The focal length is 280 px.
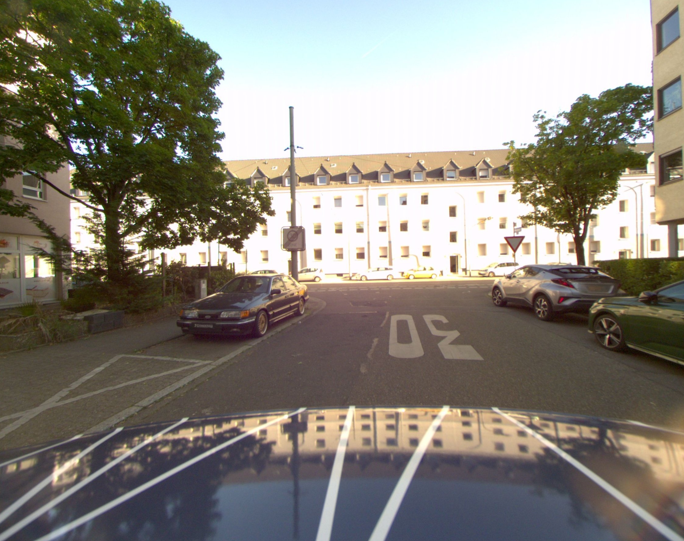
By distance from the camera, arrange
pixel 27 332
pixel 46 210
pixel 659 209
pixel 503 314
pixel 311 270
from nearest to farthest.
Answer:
1. pixel 27 332
2. pixel 503 314
3. pixel 659 209
4. pixel 46 210
5. pixel 311 270

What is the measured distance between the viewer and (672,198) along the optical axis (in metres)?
10.5

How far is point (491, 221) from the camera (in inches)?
1242

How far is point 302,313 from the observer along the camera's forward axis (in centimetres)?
928

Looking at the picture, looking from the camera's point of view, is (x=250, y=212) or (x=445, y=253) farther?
(x=445, y=253)

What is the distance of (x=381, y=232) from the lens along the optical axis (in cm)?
3735

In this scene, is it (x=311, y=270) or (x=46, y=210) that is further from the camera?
(x=311, y=270)

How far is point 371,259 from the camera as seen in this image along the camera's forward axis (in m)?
32.7

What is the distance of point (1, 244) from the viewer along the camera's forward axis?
11911mm

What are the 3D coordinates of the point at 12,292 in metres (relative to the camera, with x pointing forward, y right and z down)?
(12.24, -13.74, 0.93)

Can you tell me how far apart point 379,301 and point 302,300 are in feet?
14.5

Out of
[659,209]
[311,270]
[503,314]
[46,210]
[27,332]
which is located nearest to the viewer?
[27,332]

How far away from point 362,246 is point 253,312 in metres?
27.1

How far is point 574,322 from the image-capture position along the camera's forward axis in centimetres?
771

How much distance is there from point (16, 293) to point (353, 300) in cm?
1434

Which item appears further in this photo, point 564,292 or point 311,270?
point 311,270

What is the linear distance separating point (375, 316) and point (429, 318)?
172cm

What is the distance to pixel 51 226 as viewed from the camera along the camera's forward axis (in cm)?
1339

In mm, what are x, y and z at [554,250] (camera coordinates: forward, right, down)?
(31324, 24771, -2298)

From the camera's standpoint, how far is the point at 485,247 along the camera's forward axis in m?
32.0

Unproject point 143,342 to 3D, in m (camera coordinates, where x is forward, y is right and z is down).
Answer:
(6.62, -4.55, 1.64)

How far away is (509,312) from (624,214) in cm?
3467

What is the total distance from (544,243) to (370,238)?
65.3 ft
